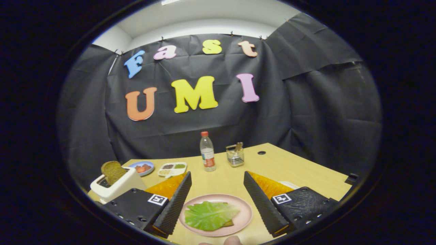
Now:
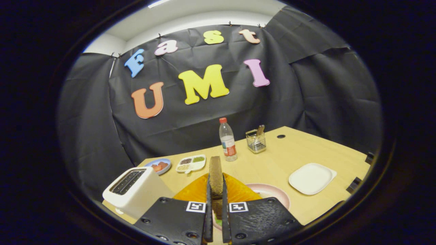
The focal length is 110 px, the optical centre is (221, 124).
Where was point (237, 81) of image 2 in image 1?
[227, 94]
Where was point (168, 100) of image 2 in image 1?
[158, 106]
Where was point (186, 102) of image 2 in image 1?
[176, 110]
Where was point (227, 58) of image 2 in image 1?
[221, 70]
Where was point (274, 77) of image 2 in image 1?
[265, 93]
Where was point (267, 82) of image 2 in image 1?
[256, 98]
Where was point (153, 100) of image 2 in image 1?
[145, 104]
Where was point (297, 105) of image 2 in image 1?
[284, 122]
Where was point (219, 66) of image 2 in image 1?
[212, 78]
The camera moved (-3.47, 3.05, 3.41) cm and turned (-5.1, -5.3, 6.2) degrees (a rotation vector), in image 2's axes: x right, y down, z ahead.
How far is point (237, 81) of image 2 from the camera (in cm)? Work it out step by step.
In image 1: (227, 94)
Lens distortion: too large to triangulate
Depth by eye ~ 84.4 cm
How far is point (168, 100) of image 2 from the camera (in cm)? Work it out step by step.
In image 1: (158, 106)
Lens distortion: too large to triangulate
Depth by eye ~ 79.9 cm
